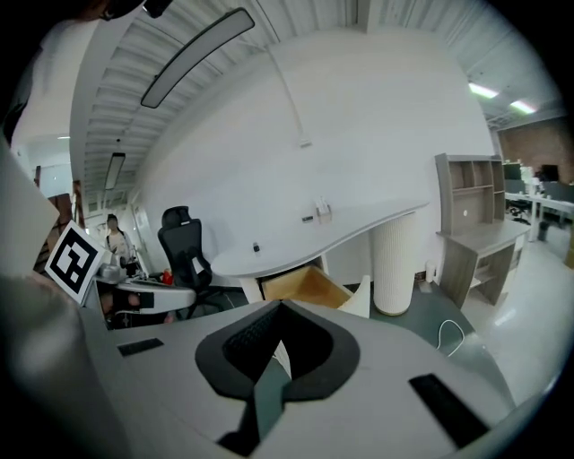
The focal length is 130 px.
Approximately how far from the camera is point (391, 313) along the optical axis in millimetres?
705

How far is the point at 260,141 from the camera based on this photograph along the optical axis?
0.969 m

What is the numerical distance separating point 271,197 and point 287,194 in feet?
0.452

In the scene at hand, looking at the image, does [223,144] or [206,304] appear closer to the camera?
[223,144]

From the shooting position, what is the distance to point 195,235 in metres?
1.210

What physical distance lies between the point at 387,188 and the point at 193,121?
6.599 ft

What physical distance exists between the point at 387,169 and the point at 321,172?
478 mm

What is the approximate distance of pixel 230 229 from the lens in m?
1.281

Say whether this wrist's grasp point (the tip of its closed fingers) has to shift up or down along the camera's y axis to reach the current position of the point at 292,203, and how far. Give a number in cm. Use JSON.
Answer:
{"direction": "up", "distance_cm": 28.1}

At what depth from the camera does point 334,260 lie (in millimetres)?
1092

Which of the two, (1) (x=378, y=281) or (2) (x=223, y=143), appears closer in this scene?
(1) (x=378, y=281)

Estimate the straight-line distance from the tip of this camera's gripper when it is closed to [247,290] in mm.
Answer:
401

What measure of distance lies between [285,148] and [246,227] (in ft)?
2.472

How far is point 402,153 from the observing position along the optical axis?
27.29 inches

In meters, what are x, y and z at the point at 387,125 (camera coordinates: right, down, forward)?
(0.716, -0.758, 0.667)

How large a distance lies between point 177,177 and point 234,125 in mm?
1002

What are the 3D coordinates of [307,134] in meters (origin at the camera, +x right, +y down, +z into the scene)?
(0.160, -0.716, 0.859)

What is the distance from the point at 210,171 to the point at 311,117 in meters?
1.039

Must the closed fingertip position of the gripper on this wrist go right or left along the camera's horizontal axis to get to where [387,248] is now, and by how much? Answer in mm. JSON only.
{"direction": "right", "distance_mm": 586}

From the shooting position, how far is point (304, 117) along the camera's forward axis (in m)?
0.826

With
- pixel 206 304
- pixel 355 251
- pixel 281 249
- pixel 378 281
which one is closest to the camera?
pixel 281 249

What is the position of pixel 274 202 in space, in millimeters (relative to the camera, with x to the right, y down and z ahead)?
(-84, -245, 1073)

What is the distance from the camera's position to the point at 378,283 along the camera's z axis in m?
0.776

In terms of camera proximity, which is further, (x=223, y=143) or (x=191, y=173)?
(x=191, y=173)

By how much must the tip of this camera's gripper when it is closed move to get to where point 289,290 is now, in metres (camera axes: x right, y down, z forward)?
(0.023, 0.185, 0.418)

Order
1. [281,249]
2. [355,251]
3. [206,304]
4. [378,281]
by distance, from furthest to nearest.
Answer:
[206,304] > [355,251] > [378,281] > [281,249]

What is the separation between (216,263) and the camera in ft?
1.518
